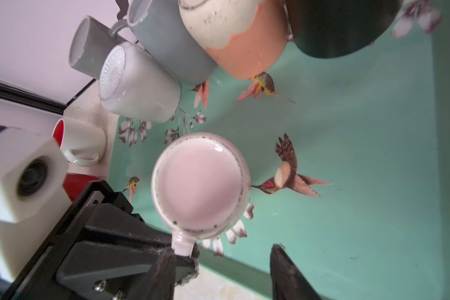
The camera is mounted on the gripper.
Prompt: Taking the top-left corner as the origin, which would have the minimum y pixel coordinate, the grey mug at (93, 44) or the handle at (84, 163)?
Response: the grey mug

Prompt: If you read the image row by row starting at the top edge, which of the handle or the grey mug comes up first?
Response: the grey mug

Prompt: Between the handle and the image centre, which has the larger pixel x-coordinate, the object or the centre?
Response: the centre

